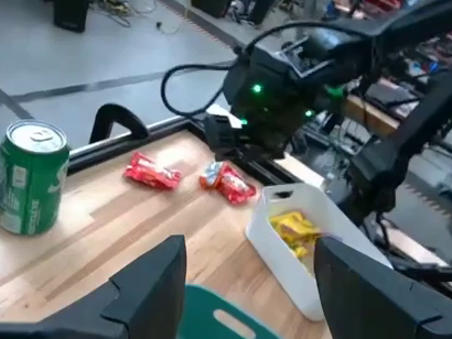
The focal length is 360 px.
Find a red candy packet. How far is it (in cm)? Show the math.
Pixel: (144, 172)
Edge pixels: (129, 163), (175, 186)
Apparent span = √((175 − 129)² + (186 − 163)²) = 51 px
Real span ≈ 8.2 cm
Distance from the camera = focal length × real span ÷ apparent span = 360 × 8.2 ÷ 51 = 57.9 cm
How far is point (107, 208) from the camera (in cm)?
48.9
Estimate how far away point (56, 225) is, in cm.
43.5
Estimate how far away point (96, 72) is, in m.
2.717
